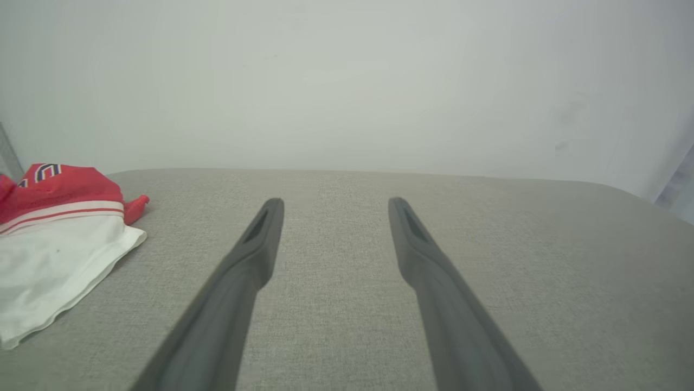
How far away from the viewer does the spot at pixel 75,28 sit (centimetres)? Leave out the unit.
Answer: 50.8
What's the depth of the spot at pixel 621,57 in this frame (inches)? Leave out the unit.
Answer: 25.5
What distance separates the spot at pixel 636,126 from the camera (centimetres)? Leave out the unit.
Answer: 74.9
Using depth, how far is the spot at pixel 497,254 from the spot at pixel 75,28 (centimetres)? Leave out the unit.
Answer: 86.5
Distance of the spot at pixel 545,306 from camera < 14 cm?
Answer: No.
